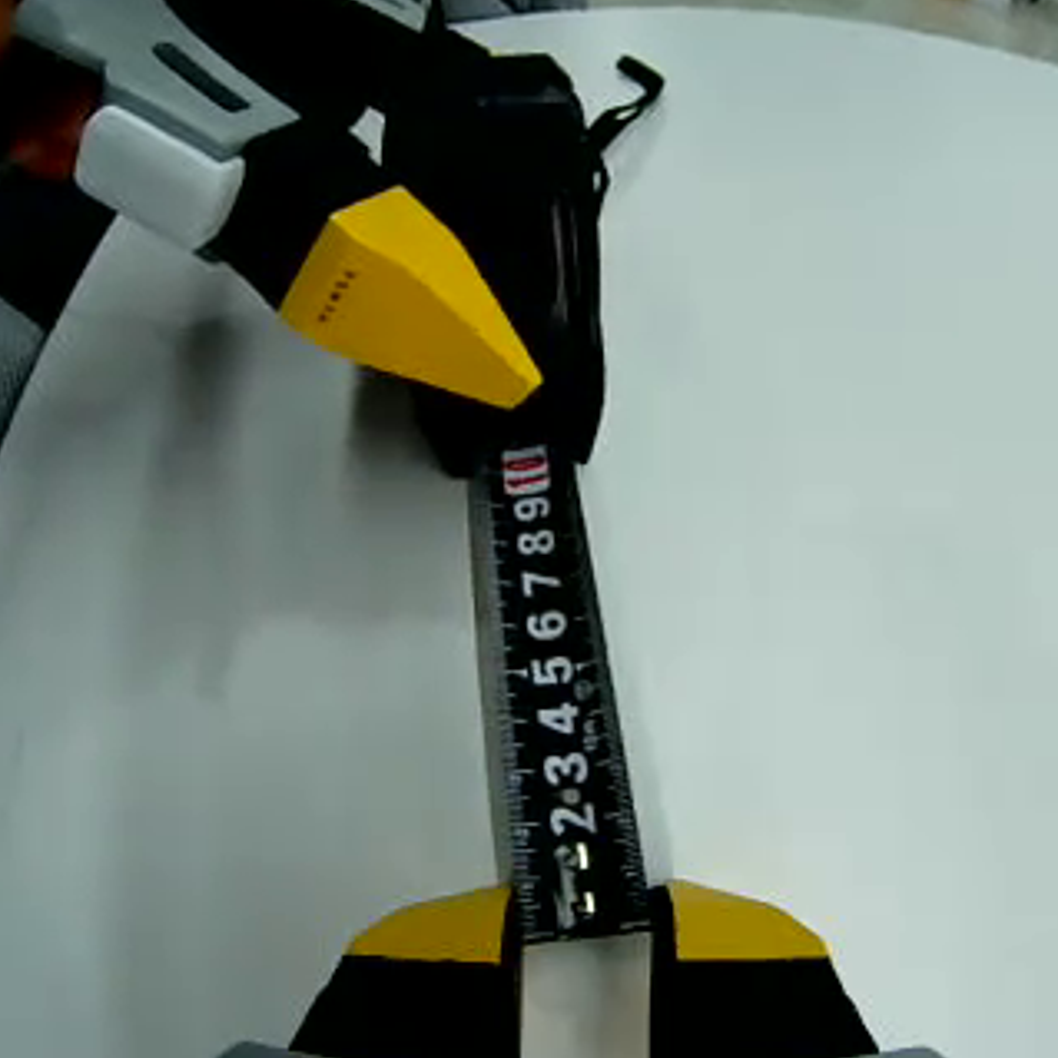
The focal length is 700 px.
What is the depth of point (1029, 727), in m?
0.136
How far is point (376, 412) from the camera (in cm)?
18.5
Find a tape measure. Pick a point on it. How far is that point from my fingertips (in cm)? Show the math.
Where the fingertips would meet: at (613, 861), depth ≈ 12.5 cm
Tape measure: at (562, 787), depth ≈ 11.6 cm
Forward = object depth − fingertip depth = 11.6 − 12.5 = -0.9 cm
Right of the fingertips ≈ -0.9 cm
Down from the fingertips ≈ -1.9 cm
Distance = √(forward² + right² + down²) = √((-0.9)² + (-0.9)² + (-1.9)²) = 2.3 cm
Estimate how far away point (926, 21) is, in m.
2.275
